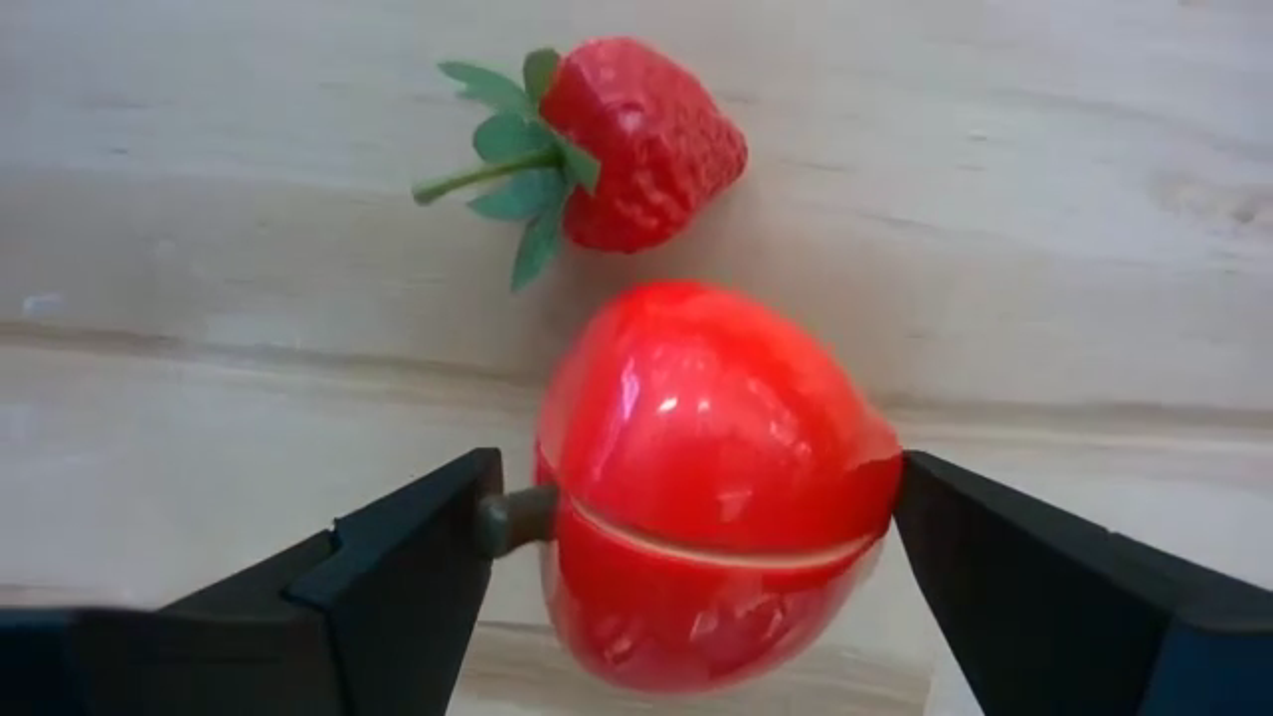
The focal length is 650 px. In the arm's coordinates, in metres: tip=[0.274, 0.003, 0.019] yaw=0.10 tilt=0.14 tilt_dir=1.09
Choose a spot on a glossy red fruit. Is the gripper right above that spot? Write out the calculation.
Glossy red fruit: pixel (723, 454)
Going straight down, the gripper lands at: (701, 477)
Gap right in the image ≈ -0.002 m
Gap up in the image ≈ 0.013 m
Image right, in the arm's axes = (cos(yaw), sin(yaw)) = (cos(0.10), sin(0.10)) = (0.995, 0.100)
Image up, in the arm's axes = (-sin(yaw), cos(yaw)) = (-0.100, 0.995)
Move = gap right × image right + gap up × image up = -0.002 × (0.995, 0.100) + 0.013 × (-0.100, 0.995) = (-0.003, 0.013) m
Goal = tip + move = (0.274, 0.003) + (-0.003, 0.013) = (0.271, 0.016) m
Distance to move = √((-0.003)² + 0.013²) = 0.013 m
Lined up (within 0.02 m)? 0.013 < 0.02, so yes
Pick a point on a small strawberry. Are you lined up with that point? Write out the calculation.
Small strawberry: pixel (611, 142)
Going straight down, the gripper lands at: (701, 477)
Gap right in the image ≈ -0.015 m
Gap up in the image ≈ 0.054 m
Image right, in the arm's axes = (cos(yaw), sin(yaw)) = (cos(0.10), sin(0.10)) = (0.995, 0.100)
Image up, in the arm's axes = (-sin(yaw), cos(yaw)) = (-0.100, 0.995)
Move = gap right × image right + gap up × image up = -0.015 × (0.995, 0.100) + 0.054 × (-0.100, 0.995) = (-0.020, 0.052) m
Goal = tip + move = (0.274, 0.003) + (-0.020, 0.052) = (0.254, 0.055) m
Distance to move = √((-0.020)² + 0.052²) = 0.056 m
Lined up (within 0.02 m)? 0.056 ≥ 0.02, so no
